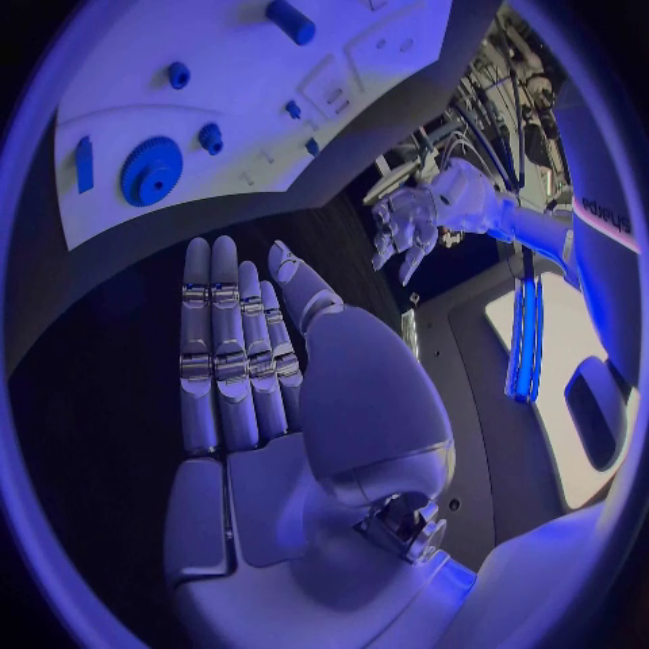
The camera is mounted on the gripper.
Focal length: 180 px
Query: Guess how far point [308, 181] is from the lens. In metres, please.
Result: 0.425
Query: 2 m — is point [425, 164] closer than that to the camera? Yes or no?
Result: Yes
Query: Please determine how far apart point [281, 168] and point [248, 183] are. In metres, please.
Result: 0.070
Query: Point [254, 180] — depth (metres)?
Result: 0.253
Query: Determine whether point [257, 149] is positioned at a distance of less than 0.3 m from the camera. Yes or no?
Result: Yes
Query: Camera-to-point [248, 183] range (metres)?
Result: 0.246
